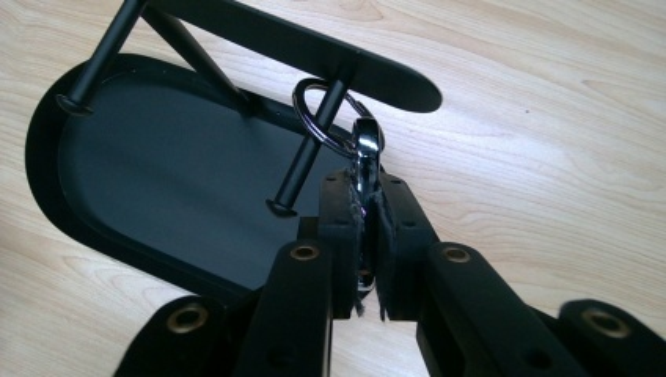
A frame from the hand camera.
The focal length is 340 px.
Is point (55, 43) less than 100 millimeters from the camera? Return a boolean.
false

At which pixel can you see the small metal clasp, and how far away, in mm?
(365, 153), 84 millimeters

